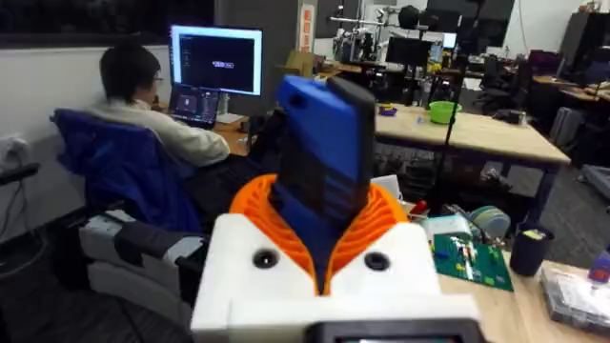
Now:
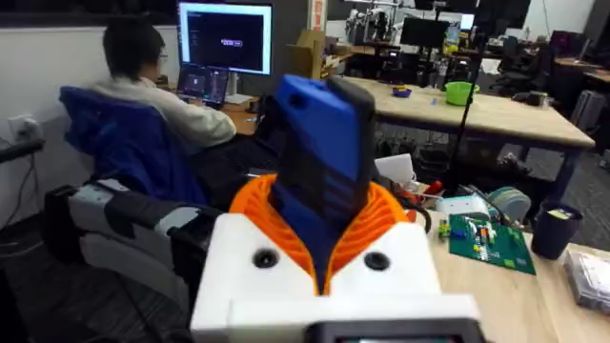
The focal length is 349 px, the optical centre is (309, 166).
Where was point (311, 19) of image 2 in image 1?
[299, 39]
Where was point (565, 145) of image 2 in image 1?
[543, 161]
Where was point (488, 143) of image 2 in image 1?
[471, 160]
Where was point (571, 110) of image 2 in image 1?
[549, 127]
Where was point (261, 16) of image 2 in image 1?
[252, 40]
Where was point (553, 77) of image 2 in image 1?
[531, 95]
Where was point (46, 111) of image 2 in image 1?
[35, 131]
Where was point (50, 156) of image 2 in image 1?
[40, 177]
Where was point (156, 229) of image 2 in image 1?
[165, 258]
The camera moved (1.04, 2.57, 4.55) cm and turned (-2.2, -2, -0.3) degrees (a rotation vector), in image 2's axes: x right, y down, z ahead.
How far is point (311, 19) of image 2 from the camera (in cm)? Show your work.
Same point in image 1: (299, 39)
Lens distortion: small
Without the rotation = (299, 39) rotated by (2.2, 2, 0.3) degrees = (312, 24)
Shift in y = 24 - 19 = 5 px, too small to triangulate
Depth by eye ≈ 307.4 cm
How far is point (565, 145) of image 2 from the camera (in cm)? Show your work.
Same point in image 1: (543, 161)
Lens distortion: small
Without the rotation = (543, 161) rotated by (2.2, 2, 0.3) degrees = (561, 149)
Shift in x = 561 - 565 = -4 px, too small to triangulate
Depth by eye ≈ 192.5 cm
